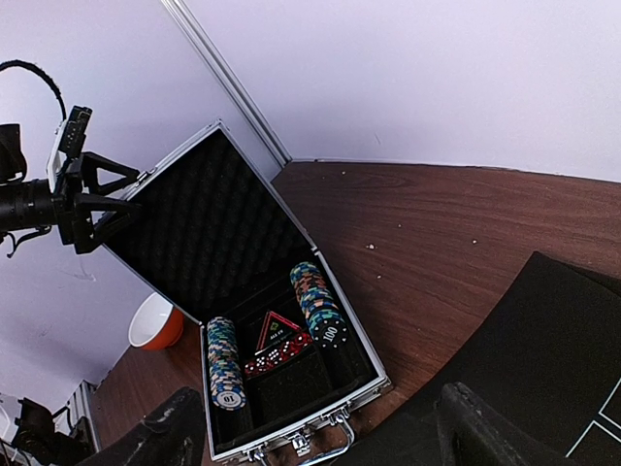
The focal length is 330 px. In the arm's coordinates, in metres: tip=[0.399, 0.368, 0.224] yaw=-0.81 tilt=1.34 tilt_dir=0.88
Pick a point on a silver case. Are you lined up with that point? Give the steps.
Silver case: pixel (335, 415)
Going straight down, the gripper lands: below the image
Offset right in the image ≈ -0.080 m
Offset up in the image ≈ 0.068 m
Image right, in the arm's axes = (cos(yaw), sin(yaw)) = (cos(-0.81), sin(-0.81)) = (0.689, -0.724)
Image up, in the arm's axes = (-sin(yaw), cos(yaw)) = (0.724, 0.689)
Move = offset right × image right + offset up × image up = -0.080 × (0.689, -0.724) + 0.068 × (0.724, 0.689) = (-0.006, 0.105) m
New position = tip + move = (0.399, 0.368) + (-0.006, 0.105) = (0.393, 0.473) m
Length of the move = √((-0.006)² + 0.105²) = 0.105 m
Lined up (within 0.02 m)? 0.105 ≥ 0.02, so no
